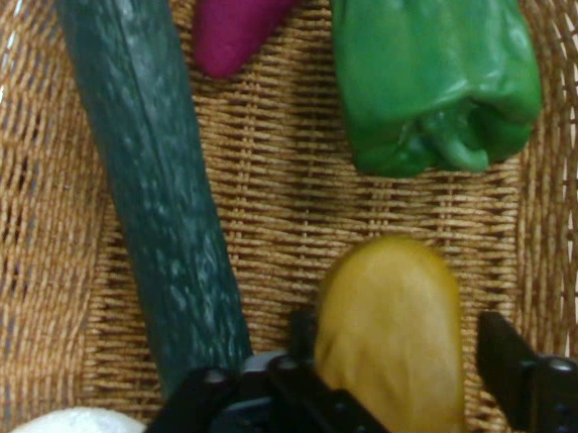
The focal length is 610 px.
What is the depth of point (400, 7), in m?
0.191
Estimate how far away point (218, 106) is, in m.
0.272
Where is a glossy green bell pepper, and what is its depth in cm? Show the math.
Position in the image: (429, 79)
Edge pixels: (338, 84), (539, 73)
Span in the image = √((539 − 338)² + (84 − 73)²) = 201 px
Physical span ≈ 6.2 cm
Distance from the camera = focal length × physical span ÷ span in the image = 610 × 6.2 ÷ 201 = 18.8 cm
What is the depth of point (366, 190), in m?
0.259
